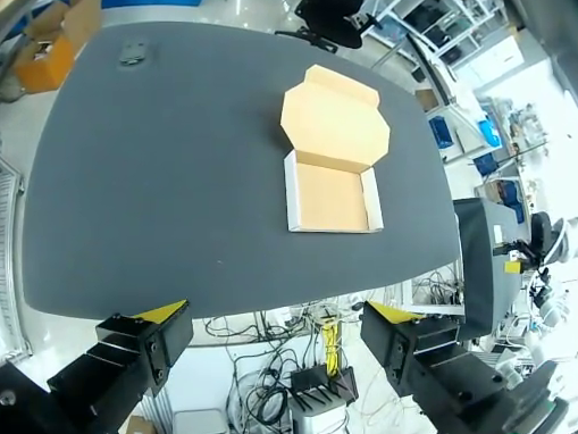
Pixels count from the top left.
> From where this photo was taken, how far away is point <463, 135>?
About 2779 millimetres.
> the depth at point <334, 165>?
About 488 millimetres.
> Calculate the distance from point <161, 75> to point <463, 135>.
About 3909 millimetres.
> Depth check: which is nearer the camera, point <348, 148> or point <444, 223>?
Point <348, 148>.
